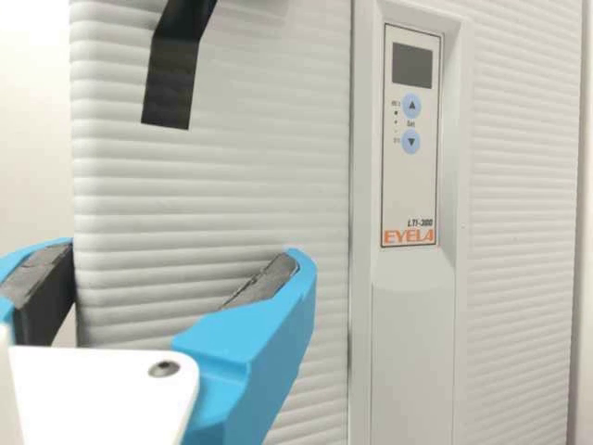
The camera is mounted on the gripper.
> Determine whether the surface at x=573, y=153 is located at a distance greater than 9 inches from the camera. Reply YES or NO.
YES
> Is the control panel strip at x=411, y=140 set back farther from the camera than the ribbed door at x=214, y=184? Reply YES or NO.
YES
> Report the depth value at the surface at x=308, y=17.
0.235 metres
